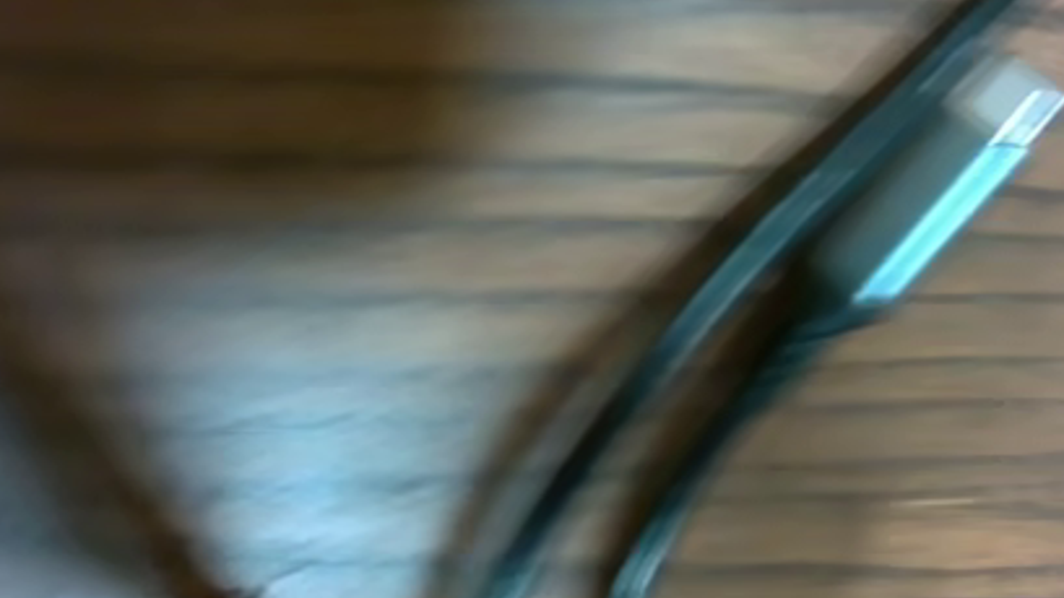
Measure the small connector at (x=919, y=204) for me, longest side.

3.4 cm

